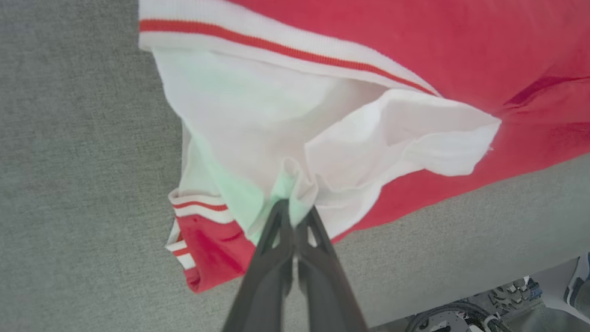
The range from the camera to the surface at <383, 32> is 15 cm.
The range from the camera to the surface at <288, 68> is 14 cm.
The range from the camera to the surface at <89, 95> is 14 cm.
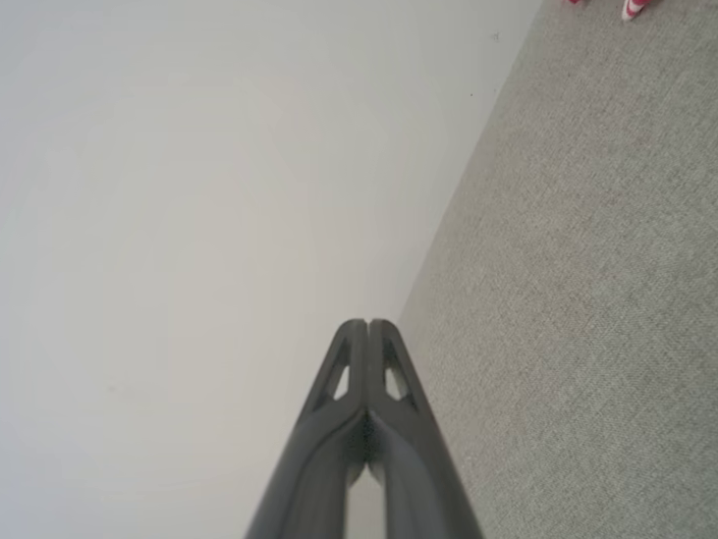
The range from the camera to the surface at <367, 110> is 57 cm.
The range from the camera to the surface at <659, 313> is 17 cm.
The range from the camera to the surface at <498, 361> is 26 cm.
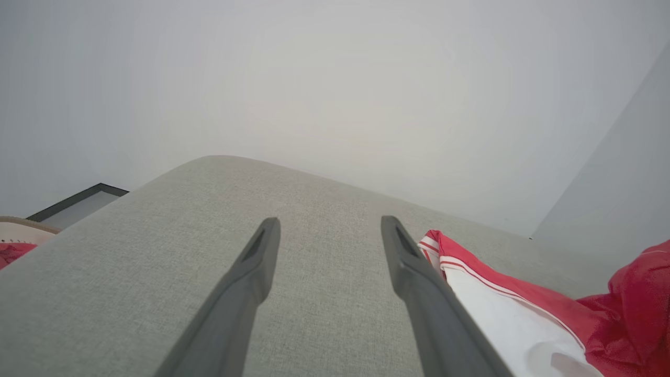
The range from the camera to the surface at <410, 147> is 64 cm.
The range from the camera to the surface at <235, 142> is 70 cm.
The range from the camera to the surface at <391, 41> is 54 cm.
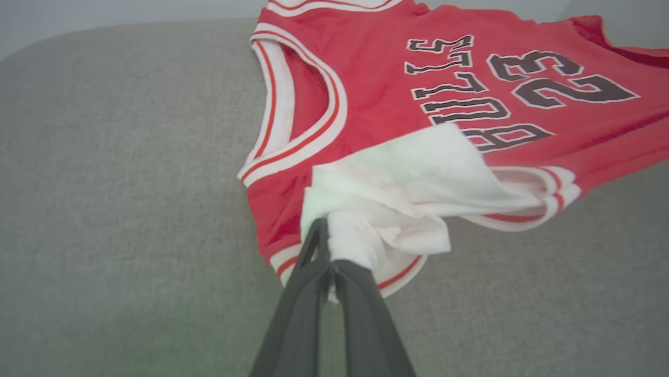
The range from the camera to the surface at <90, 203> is 16 cm.
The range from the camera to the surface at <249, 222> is 16 cm.
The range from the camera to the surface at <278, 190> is 17 cm.
